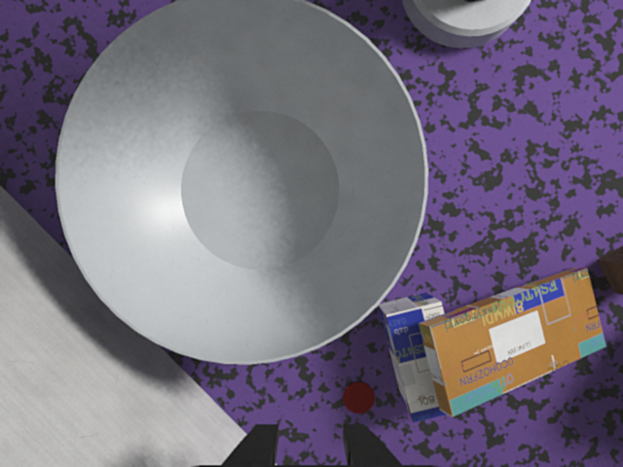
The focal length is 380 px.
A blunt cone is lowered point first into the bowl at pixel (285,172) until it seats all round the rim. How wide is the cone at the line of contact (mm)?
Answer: Around 200 millimetres
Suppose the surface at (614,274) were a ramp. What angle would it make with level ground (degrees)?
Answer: Around 90 deg
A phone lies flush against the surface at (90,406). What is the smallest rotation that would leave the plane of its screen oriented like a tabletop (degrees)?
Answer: Around 90 deg
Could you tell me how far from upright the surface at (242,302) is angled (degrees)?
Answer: Around 43 deg
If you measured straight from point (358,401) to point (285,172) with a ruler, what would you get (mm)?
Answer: Around 176 millimetres
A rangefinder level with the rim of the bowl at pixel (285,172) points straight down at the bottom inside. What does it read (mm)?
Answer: Around 69 millimetres
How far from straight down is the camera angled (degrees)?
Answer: Around 2 deg
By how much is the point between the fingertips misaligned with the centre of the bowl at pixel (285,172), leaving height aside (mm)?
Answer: Around 117 millimetres
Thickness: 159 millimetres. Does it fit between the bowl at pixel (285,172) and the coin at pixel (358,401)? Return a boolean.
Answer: False
